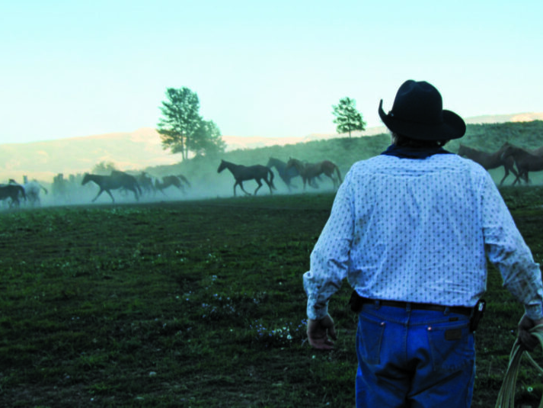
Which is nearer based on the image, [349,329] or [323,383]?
[323,383]

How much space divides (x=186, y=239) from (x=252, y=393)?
490 inches

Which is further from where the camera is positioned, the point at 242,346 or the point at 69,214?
the point at 69,214

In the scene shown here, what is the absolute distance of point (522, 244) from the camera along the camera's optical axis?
2.36m

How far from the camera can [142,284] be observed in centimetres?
1055

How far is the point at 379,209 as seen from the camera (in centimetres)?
246

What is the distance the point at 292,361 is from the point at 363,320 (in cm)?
371

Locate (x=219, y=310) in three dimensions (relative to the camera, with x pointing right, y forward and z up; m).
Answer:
(-0.78, 8.04, -1.61)

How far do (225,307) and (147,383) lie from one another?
2.68 metres

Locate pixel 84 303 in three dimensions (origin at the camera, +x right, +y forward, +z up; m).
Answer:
(-3.18, 9.18, -1.68)

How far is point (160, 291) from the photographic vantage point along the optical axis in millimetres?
9805

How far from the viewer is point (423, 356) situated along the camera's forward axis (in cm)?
230

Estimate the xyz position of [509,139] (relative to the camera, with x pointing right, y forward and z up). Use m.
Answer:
(26.02, 56.71, 7.01)

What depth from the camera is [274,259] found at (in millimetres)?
12333

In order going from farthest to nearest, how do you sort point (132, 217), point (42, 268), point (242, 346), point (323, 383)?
point (132, 217)
point (42, 268)
point (242, 346)
point (323, 383)

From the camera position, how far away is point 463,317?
237 centimetres

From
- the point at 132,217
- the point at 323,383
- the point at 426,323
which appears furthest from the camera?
the point at 132,217

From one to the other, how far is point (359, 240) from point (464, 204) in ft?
1.70

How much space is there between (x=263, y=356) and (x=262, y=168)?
3750cm

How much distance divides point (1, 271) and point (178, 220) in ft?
37.1

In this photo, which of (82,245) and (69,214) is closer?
(82,245)

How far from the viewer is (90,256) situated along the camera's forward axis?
14169 millimetres

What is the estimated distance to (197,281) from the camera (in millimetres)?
10597
